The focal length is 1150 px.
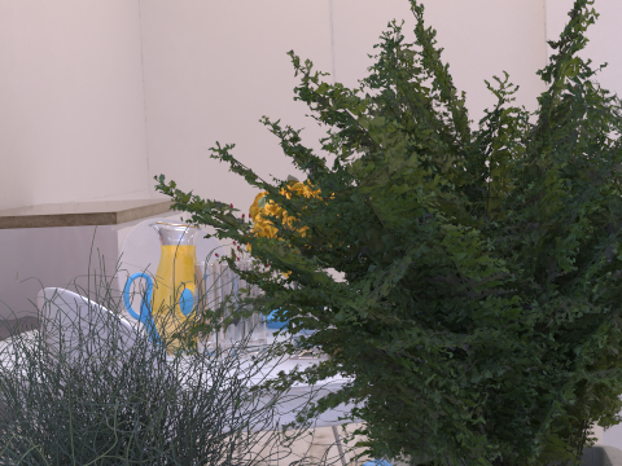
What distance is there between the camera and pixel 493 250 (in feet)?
2.40

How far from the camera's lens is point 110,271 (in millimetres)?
3968

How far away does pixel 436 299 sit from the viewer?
0.75 meters

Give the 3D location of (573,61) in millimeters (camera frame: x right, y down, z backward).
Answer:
(170, -112, -763)

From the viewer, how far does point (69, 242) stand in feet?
13.1

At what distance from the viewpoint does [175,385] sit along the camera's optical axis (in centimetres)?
94

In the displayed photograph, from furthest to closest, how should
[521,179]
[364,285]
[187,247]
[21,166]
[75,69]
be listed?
[75,69] → [21,166] → [187,247] → [521,179] → [364,285]

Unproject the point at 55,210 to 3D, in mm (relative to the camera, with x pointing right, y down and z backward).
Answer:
(-971, -86, -4297)

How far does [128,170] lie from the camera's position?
659 cm

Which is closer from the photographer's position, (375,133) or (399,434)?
(375,133)

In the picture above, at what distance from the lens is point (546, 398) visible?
75 cm

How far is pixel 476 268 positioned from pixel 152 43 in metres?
6.42

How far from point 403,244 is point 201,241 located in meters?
2.75

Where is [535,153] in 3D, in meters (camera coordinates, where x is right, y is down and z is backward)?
(0.14, -0.05, -0.76)

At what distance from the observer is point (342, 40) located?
693 centimetres

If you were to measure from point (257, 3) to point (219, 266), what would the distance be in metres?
4.80

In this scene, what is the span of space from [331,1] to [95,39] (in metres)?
1.59

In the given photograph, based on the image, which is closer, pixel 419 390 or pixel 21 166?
pixel 419 390

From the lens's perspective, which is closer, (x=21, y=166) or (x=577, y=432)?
(x=577, y=432)

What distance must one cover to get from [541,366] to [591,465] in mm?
175

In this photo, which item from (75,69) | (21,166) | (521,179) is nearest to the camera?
(521,179)

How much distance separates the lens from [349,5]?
272 inches

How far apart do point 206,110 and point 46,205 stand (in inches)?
87.1
